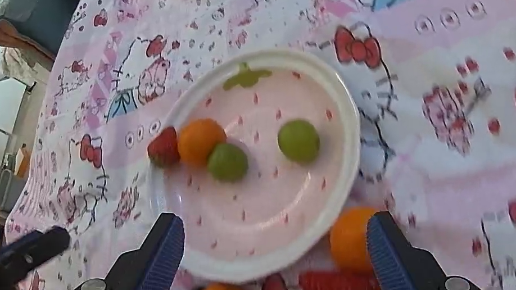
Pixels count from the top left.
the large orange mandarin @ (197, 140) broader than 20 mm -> Yes
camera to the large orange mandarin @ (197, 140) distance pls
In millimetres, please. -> 286 mm
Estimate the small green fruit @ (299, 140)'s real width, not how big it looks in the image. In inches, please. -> 1.2 in
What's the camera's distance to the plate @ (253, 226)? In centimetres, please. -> 26.7 cm
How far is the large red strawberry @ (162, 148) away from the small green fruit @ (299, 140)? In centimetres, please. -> 12.5 cm
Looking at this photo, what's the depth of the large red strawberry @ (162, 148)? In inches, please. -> 11.6 in
